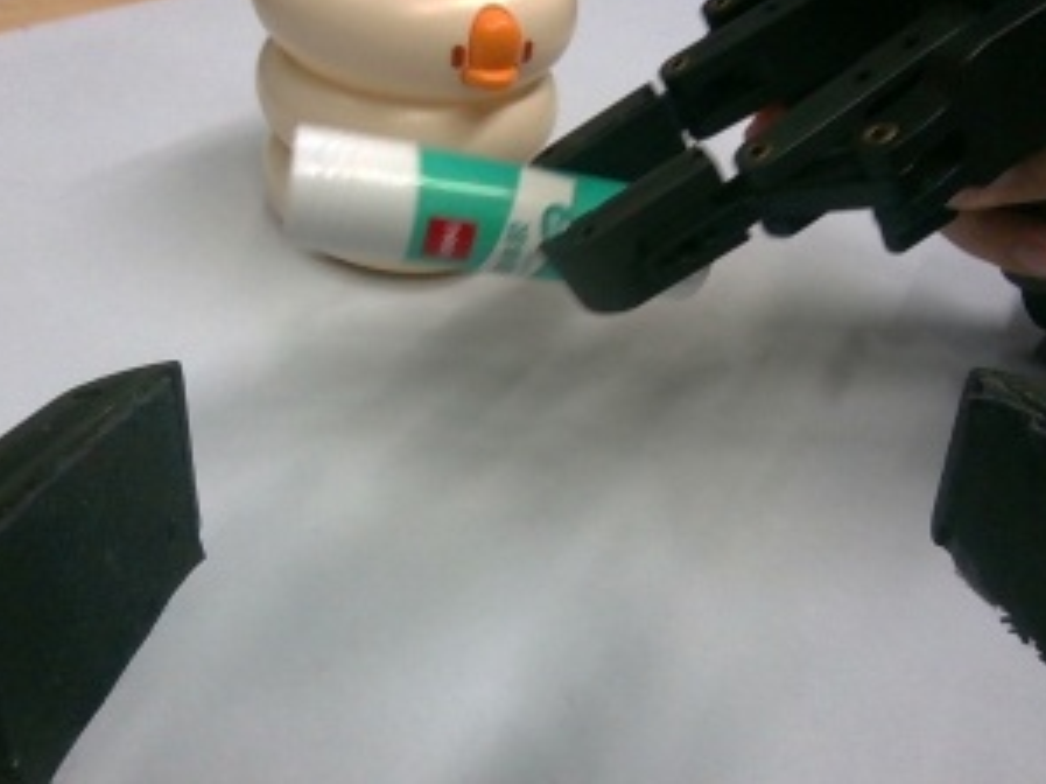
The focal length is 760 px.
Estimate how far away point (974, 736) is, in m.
0.178
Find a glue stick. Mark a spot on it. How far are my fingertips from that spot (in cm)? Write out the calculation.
Where the fingertips would meet: at (557, 415), depth ≈ 11.4 cm
Glue stick: at (397, 201), depth ≈ 15.4 cm
Ahead = object depth − fingertip depth = 15.4 − 11.4 = 4.0 cm
Right of the fingertips ≈ -2.9 cm
Down from the fingertips ≈ -4.1 cm
Total distance = √(ahead² + right² + down²) = √(4.0² + (-2.9)² + (-4.1)²) = 6.4 cm
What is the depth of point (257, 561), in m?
0.183
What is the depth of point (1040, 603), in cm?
7.6
